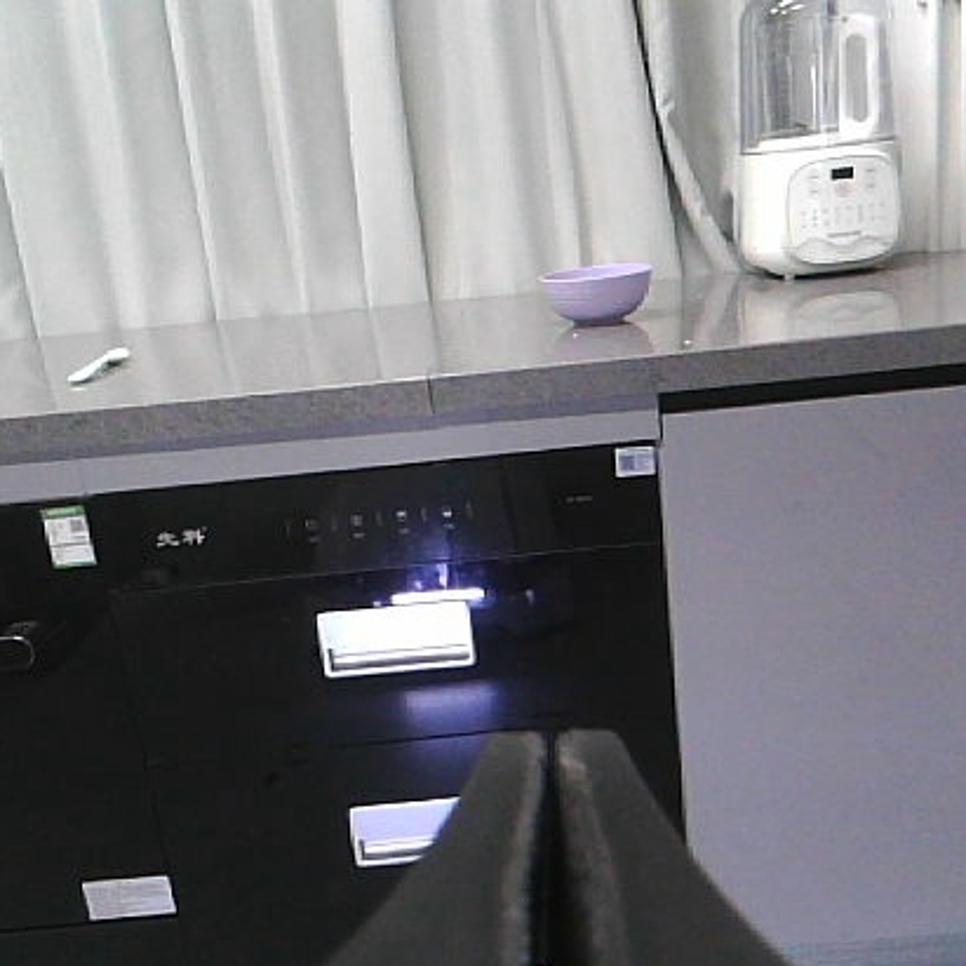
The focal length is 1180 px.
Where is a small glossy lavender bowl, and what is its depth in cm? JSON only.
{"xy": [595, 292], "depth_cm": 134.2}
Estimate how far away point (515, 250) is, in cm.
176.6
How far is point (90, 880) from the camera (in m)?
1.36
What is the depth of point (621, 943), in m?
0.08
